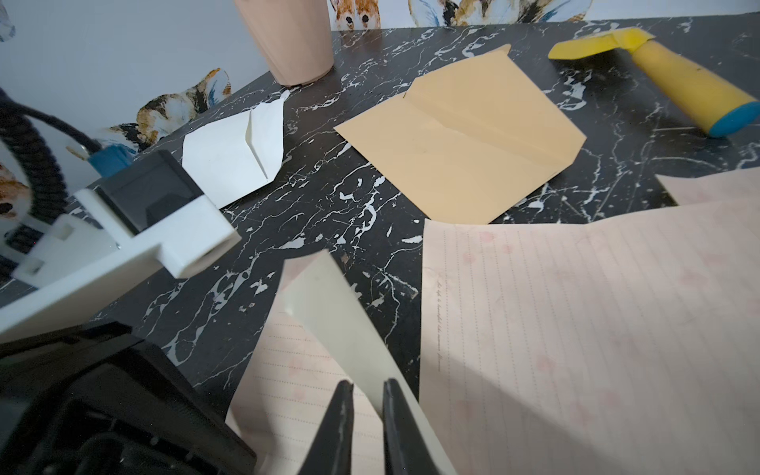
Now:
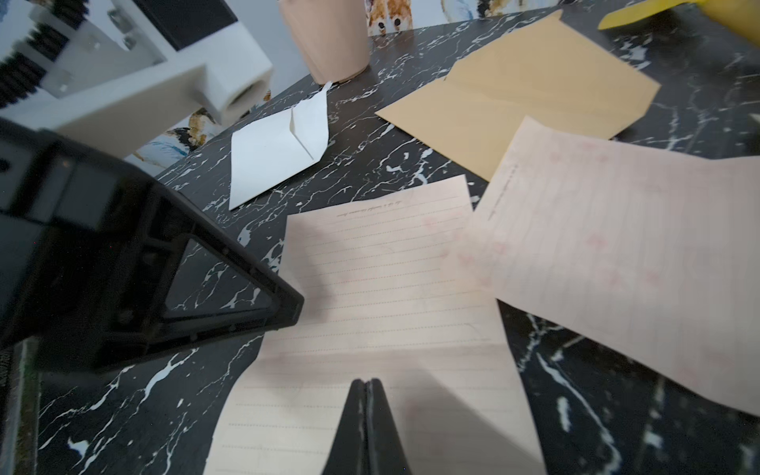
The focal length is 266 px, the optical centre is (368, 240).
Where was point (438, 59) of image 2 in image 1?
[401, 70]
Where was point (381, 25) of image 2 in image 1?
[349, 20]
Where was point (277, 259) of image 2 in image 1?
[223, 293]
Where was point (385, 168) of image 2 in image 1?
[338, 194]
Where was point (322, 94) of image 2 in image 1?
[279, 103]
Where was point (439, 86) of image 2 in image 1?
[397, 105]
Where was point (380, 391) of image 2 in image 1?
moved
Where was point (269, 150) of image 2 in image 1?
[223, 161]
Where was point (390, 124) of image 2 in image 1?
[347, 142]
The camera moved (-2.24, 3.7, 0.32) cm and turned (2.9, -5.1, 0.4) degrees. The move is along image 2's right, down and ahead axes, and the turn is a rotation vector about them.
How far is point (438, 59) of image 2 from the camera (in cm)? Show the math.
Same point in image 1: (401, 70)
Lens distortion: small, but non-square pixels can throw off triangulation
Estimated depth ≈ 40.1 cm
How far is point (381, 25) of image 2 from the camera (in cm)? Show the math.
Same point in image 1: (349, 20)
Lens distortion: small, but non-square pixels can throw off triangulation
Estimated depth ≈ 63.3 cm
